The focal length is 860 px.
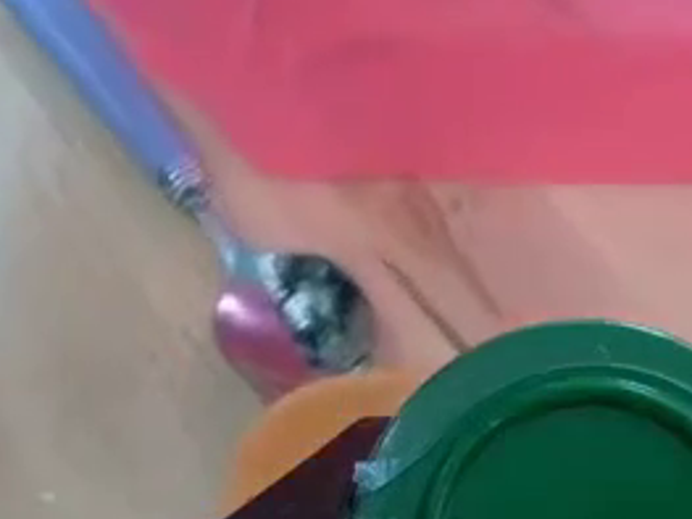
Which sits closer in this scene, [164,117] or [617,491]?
[617,491]

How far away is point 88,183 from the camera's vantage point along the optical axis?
237mm

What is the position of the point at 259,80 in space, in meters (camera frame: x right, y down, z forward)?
(-0.017, -0.037, 0.187)

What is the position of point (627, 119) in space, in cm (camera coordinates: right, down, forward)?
(6.2, -3.1, 18.4)

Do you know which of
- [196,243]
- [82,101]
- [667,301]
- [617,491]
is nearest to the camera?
[617,491]

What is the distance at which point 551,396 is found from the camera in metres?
0.076

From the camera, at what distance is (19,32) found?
26.0cm

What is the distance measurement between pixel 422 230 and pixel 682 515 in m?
0.150

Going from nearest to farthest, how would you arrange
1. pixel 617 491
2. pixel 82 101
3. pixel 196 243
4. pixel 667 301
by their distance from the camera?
pixel 617 491 < pixel 667 301 < pixel 196 243 < pixel 82 101

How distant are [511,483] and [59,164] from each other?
0.193 meters

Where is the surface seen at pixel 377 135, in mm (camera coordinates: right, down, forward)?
(8, -29, 204)

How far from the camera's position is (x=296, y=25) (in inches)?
9.74

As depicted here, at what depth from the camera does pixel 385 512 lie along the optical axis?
77 millimetres

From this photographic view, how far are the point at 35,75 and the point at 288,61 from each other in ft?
0.339

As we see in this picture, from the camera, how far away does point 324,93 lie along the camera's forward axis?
0.189 m

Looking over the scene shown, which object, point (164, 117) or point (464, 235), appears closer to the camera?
point (464, 235)

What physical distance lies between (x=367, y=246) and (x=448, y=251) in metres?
0.020

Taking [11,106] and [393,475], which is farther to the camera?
[11,106]

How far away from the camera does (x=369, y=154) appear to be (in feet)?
0.698

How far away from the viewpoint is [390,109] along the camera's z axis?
0.628 feet

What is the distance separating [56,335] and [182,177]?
0.160 feet

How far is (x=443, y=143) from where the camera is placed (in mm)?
203

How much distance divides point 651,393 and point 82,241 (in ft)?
0.598
